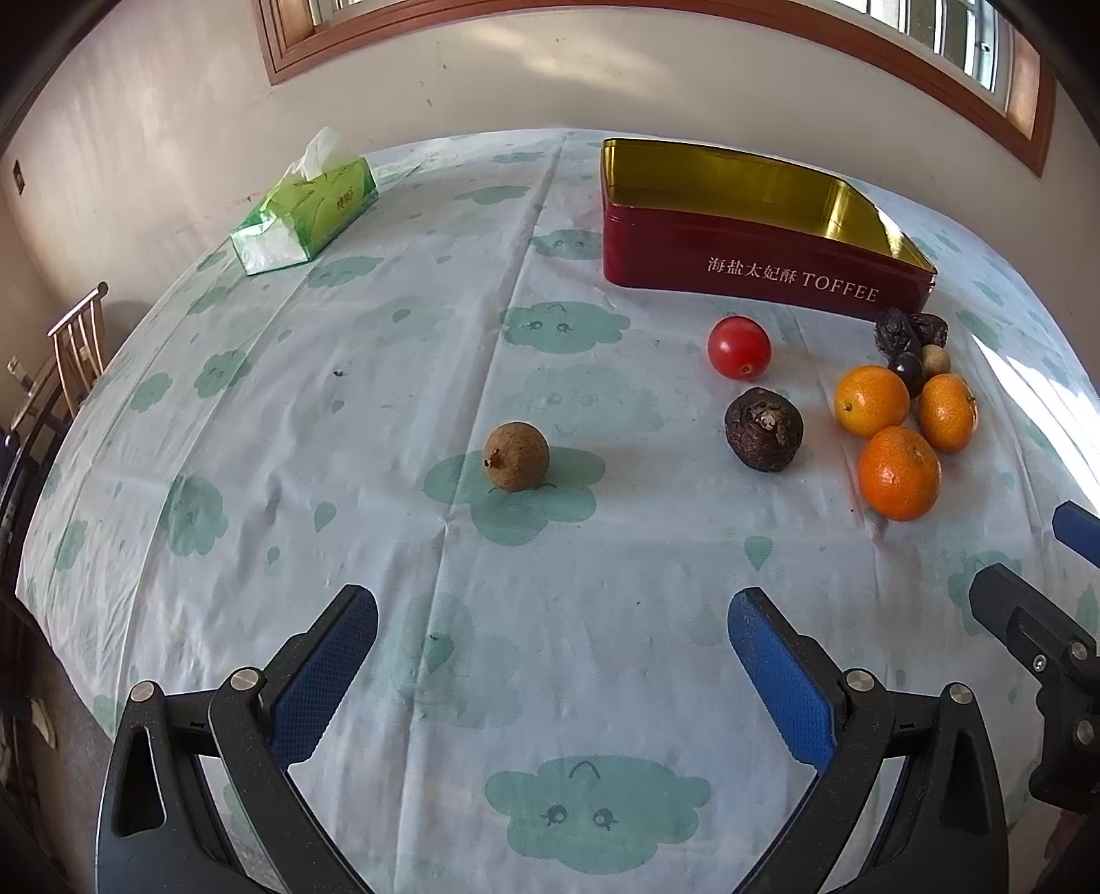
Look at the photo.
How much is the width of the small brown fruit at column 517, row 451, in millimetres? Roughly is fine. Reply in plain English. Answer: I'd say 24 mm.
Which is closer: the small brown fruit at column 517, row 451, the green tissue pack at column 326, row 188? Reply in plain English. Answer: The small brown fruit, it seems.
